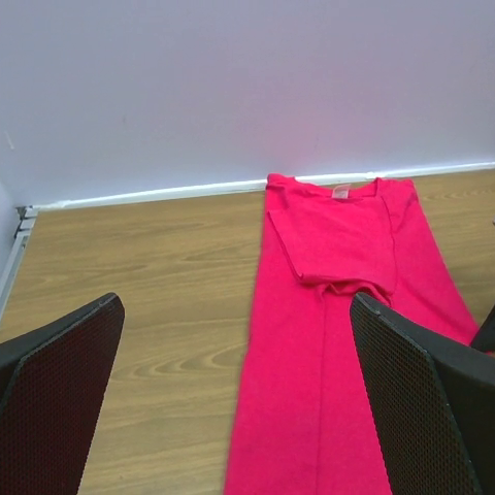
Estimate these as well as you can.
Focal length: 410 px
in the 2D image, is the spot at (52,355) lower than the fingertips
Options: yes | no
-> yes
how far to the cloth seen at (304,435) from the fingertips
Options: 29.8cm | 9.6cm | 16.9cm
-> 29.8cm
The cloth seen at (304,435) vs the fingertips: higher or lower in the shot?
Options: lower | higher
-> lower
